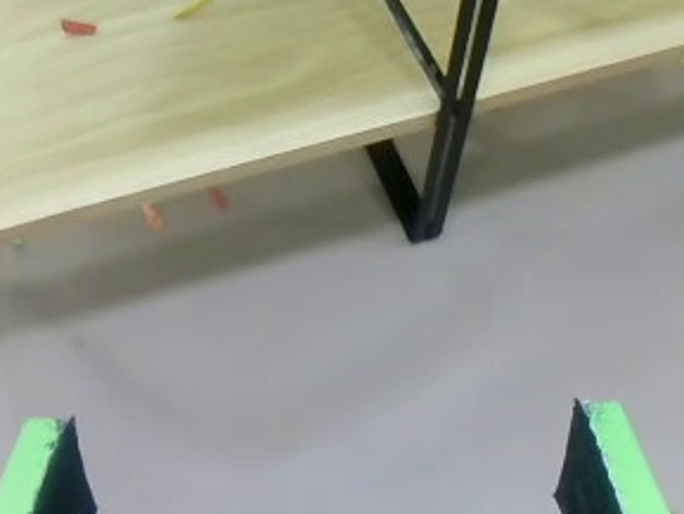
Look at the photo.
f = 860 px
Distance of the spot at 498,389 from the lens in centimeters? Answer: 59.9
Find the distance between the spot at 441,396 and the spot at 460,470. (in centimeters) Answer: 5.4
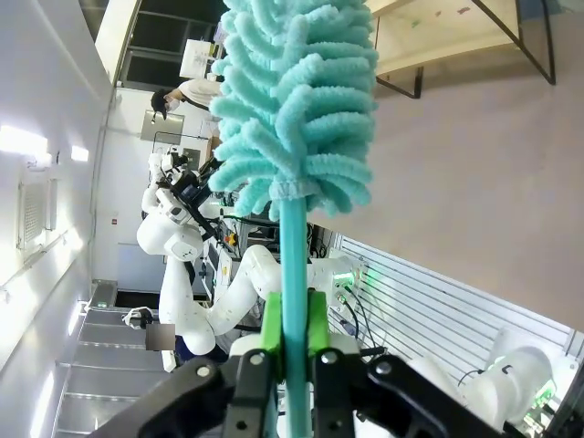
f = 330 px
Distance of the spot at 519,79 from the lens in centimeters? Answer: 51.4
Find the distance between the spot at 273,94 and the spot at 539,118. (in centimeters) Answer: 62.4
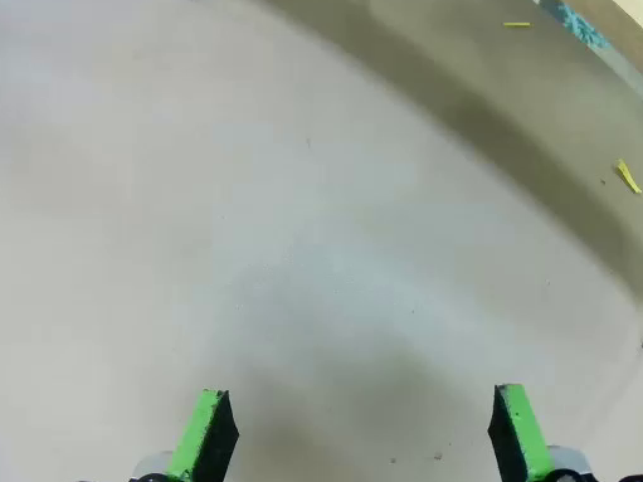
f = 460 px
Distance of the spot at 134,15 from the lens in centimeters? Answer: 26.7
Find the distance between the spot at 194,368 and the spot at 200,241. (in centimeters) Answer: 7.0
